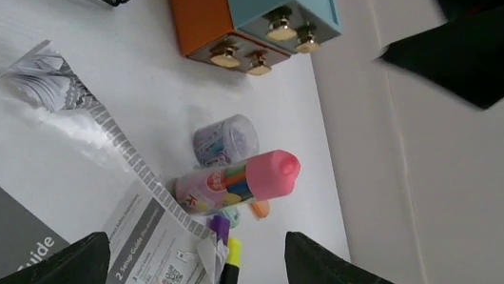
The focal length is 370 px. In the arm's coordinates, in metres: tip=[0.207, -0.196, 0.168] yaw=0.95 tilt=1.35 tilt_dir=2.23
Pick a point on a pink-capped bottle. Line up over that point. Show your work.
Pink-capped bottle: pixel (264, 176)
Going straight down, the gripper lands at: (12, 272)
Gap right in the picture ≈ 0.157 m
Gap up in the picture ≈ 0.090 m
Picture right, in the arm's axes = (cos(yaw), sin(yaw)) = (cos(0.95), sin(0.95)) = (0.582, 0.813)
Picture up, in the arm's axes = (-sin(yaw), cos(yaw)) = (-0.813, 0.582)
Move = gap right × picture right + gap up × picture up = 0.157 × (0.582, 0.813) + 0.090 × (-0.813, 0.582) = (0.018, 0.180) m
Target = tip + move = (0.207, -0.196) + (0.018, 0.180) = (0.225, -0.016) m
Distance to move = √(0.018² + 0.180²) = 0.181 m
Lined up already (within 0.02 m)? 0.181 ≥ 0.02, so no
